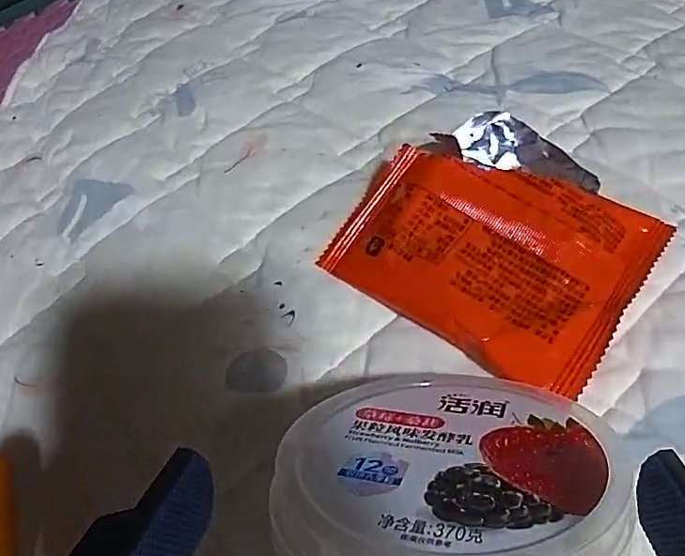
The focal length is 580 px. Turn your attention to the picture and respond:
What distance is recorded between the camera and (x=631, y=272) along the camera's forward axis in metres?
0.180

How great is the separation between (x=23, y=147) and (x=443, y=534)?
38.0 centimetres

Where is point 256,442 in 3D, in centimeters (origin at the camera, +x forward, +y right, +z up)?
(19.5, -3.1, -5.7)

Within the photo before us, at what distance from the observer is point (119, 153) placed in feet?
1.057

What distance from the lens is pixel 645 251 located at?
0.182 m

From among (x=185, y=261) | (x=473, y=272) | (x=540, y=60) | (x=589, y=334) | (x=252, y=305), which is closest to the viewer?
(x=589, y=334)

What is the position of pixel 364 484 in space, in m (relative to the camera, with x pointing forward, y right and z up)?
(0.125, 0.004, -0.046)

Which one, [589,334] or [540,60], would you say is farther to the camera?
[540,60]

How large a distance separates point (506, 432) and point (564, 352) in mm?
50

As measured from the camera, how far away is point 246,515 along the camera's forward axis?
0.592 feet

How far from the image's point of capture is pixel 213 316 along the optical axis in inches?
9.19

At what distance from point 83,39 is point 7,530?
42.7 cm

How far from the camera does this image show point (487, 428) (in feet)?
0.453

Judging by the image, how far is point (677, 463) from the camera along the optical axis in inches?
3.73

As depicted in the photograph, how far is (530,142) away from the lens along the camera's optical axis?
0.713 ft

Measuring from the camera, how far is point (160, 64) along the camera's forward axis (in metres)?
0.378

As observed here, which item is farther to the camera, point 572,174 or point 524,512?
point 572,174

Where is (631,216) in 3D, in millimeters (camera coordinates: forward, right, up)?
(191, 104, 23)

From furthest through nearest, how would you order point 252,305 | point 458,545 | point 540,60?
point 540,60
point 252,305
point 458,545

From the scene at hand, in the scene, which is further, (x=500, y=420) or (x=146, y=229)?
(x=146, y=229)

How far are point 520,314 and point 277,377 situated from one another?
8.9cm

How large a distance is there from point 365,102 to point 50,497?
239 millimetres
